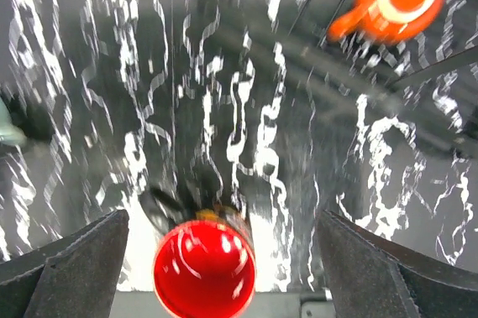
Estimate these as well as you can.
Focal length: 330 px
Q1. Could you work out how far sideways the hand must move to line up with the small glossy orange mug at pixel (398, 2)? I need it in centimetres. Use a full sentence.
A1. The left/right gap between the gripper fingers and the small glossy orange mug at pixel (398, 2) measures 16.9 centimetres right.

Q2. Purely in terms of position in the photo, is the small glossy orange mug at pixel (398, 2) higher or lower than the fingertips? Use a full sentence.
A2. In the photo, the small glossy orange mug at pixel (398, 2) appears higher than the fingertips.

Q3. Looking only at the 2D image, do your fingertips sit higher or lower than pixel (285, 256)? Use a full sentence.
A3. In the 2D image, the fingertips appear higher than pixel (285, 256).

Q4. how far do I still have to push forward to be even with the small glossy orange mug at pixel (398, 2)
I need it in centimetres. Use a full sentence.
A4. Ignoring sideways offset, the small glossy orange mug at pixel (398, 2) is ahead of the fingertips along the gripper's axis by 24.7 centimetres.

